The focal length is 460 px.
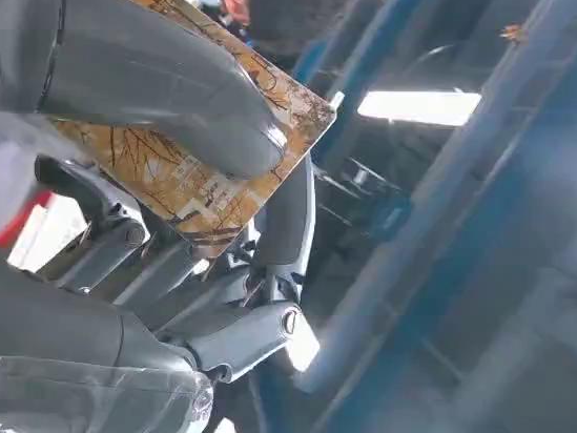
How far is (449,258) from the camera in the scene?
232.7cm

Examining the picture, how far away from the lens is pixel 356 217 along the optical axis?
7.689 feet

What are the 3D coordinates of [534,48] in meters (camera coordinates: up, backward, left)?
(0.854, -2.355, -1.250)

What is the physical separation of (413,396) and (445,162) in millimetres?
1241

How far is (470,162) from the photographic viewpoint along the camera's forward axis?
2488mm

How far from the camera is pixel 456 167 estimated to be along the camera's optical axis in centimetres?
247.2

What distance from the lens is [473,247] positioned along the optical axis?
2332 mm

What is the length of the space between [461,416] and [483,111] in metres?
1.512

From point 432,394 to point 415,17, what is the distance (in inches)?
120.82

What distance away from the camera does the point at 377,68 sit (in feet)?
13.128

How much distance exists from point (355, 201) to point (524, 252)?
0.824 meters

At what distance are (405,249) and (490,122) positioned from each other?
0.809 meters

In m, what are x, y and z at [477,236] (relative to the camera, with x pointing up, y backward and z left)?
(-0.103, -2.315, -0.945)

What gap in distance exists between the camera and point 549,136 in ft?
7.261

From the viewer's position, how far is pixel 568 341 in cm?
183.7

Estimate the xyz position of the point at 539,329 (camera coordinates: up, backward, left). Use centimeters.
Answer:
(-47.8, -195.4, -105.9)

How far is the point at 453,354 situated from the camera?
2.281 m

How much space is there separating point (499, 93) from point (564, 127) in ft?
1.181
